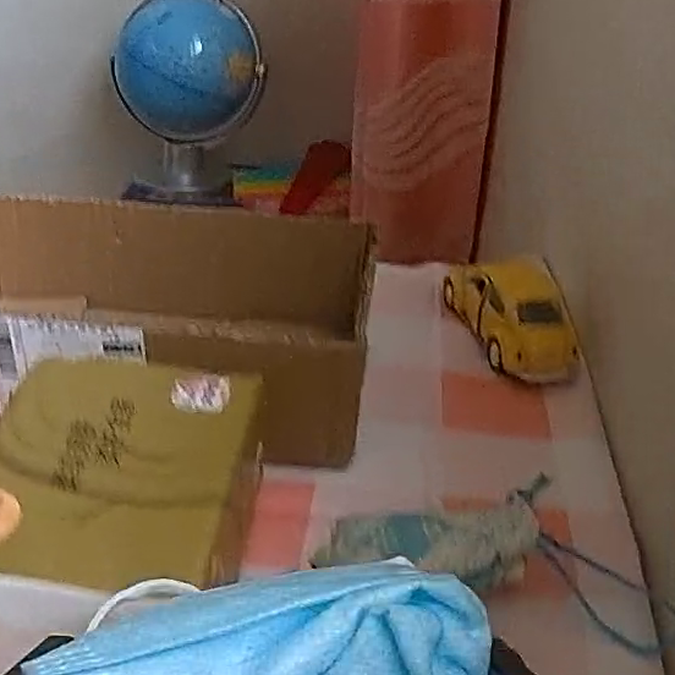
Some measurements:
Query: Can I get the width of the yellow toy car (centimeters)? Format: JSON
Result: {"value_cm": 5.3}
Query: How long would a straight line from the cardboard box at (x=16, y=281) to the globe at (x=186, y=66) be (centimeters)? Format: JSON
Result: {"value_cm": 71.5}
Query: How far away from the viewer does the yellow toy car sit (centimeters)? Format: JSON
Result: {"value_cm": 47.8}
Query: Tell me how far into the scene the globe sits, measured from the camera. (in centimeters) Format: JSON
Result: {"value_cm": 111.0}
